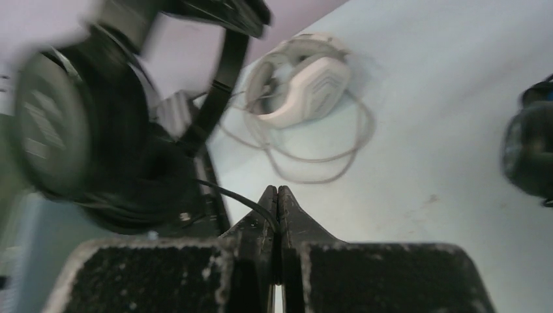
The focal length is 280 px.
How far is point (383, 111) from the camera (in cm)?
45.6
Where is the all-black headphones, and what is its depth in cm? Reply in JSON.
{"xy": [100, 159], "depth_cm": 13.1}
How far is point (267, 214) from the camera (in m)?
0.100
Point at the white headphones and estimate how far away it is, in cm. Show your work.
Pixel: (313, 87)
Edge pixels: (266, 122), (332, 36)
Span in the image = √((332 − 266)² + (122 − 36)²) = 108 px
True span ≈ 18.2 cm
Depth = focal length × true span ÷ span in the image = 280 × 18.2 ÷ 108 = 47.2 cm
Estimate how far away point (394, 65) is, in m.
0.499
